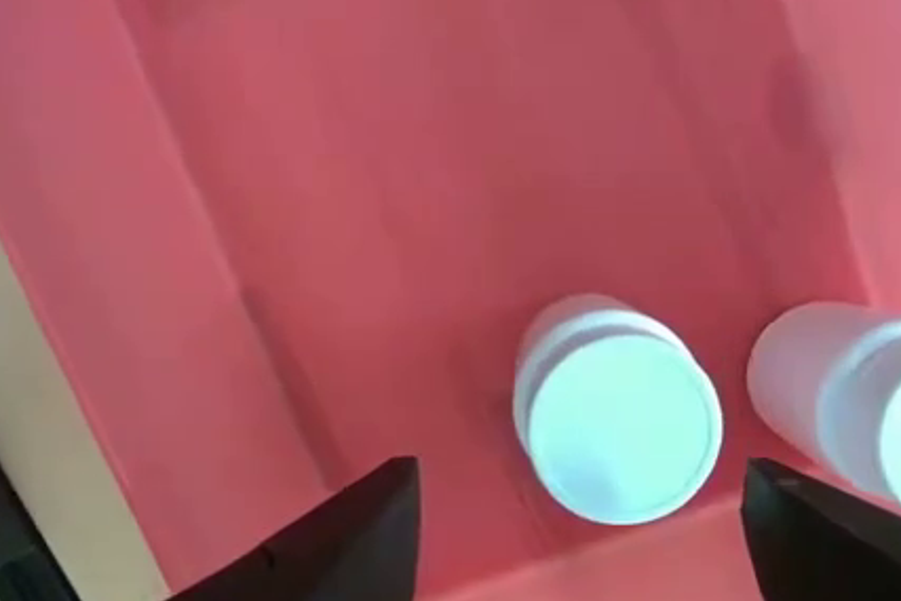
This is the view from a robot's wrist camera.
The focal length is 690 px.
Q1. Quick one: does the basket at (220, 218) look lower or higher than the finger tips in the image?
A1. higher

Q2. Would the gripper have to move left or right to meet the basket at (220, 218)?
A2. left

